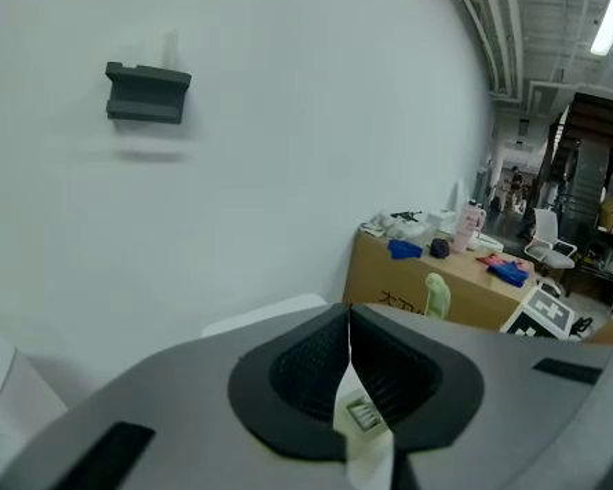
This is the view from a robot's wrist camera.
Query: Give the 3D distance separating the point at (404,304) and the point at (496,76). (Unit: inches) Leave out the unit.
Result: 116.8
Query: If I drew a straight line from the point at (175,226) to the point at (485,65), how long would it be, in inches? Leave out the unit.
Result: 130.0
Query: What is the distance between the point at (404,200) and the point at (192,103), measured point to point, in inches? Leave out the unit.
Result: 43.8
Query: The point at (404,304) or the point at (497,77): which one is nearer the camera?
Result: point at (404,304)
